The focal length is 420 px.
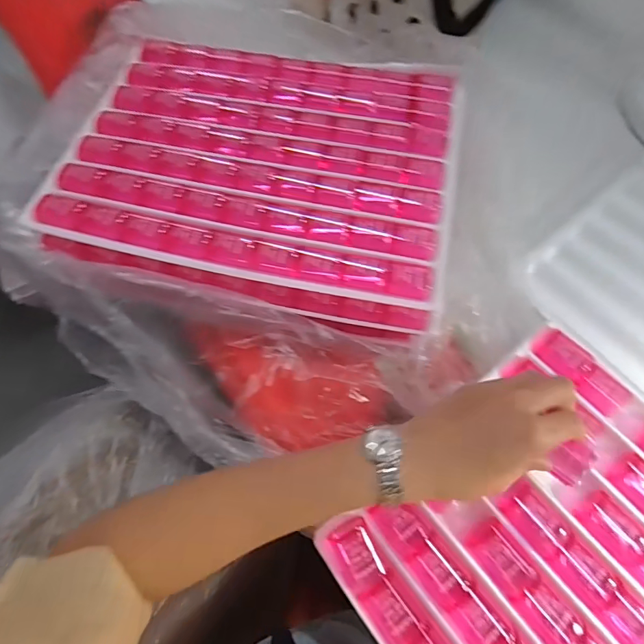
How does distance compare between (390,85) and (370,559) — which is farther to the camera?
(390,85)

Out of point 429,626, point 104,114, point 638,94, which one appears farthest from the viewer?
point 638,94

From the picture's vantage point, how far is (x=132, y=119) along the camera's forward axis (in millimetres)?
444

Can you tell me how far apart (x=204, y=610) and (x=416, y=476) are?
54.0cm

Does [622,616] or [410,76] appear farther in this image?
[410,76]

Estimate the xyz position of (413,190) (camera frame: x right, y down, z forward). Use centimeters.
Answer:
(8.9, -12.7, 40.2)

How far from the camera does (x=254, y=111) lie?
454 millimetres

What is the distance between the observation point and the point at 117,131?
0.43 meters

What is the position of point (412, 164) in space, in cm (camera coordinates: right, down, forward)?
(9.1, -15.9, 41.8)

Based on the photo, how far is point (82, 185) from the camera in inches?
15.70

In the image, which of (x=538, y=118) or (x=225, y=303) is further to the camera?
(x=538, y=118)

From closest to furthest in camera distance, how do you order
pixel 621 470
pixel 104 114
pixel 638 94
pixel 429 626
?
1. pixel 429 626
2. pixel 621 470
3. pixel 104 114
4. pixel 638 94

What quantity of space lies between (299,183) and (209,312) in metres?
0.16

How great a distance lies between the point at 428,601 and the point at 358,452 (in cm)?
13.5

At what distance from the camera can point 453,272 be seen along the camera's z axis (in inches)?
15.36

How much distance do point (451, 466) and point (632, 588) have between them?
194 millimetres

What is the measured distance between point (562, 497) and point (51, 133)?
60.2 cm

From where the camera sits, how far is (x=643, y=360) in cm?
40.9

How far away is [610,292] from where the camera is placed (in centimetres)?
45.1

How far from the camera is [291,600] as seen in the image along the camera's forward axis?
0.75 meters

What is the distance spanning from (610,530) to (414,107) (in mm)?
435

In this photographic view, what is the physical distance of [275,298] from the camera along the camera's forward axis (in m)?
0.38

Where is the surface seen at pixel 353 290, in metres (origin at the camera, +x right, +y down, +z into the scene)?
(0.028, -0.029, 0.375)
